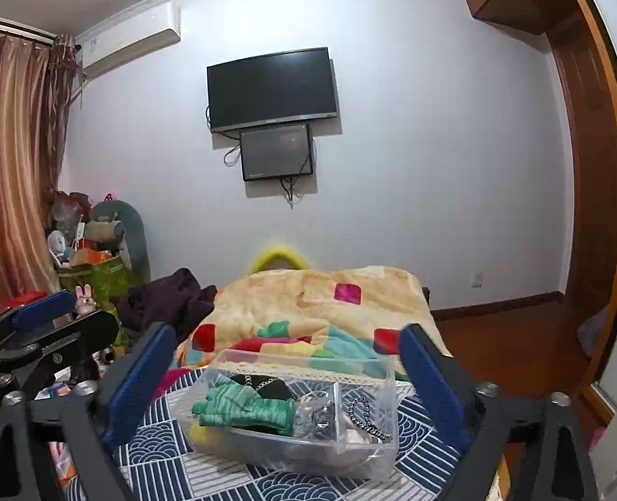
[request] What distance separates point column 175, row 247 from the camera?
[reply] Approximately 5.8 feet
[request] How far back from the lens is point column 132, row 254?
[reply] Approximately 5.3 feet
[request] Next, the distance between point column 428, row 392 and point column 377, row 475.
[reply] Approximately 0.8 feet
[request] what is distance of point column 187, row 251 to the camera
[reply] Approximately 5.8 feet
